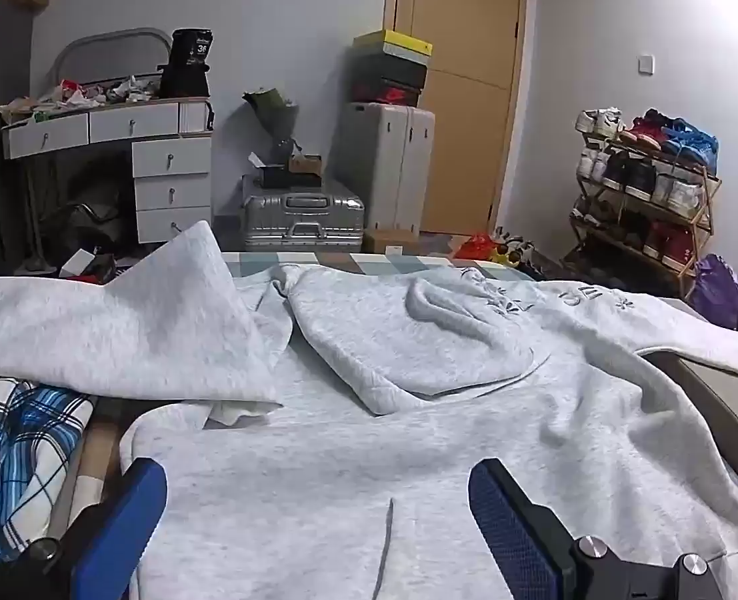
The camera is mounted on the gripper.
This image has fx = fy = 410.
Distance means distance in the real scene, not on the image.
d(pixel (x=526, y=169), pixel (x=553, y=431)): 2.22 m
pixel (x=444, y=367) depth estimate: 0.35 m
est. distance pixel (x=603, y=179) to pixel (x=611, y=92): 0.65 m
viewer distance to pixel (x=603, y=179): 1.34 m
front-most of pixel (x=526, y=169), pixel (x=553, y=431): Pixel (x=553, y=431)
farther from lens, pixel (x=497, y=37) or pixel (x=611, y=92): Pixel (x=497, y=37)
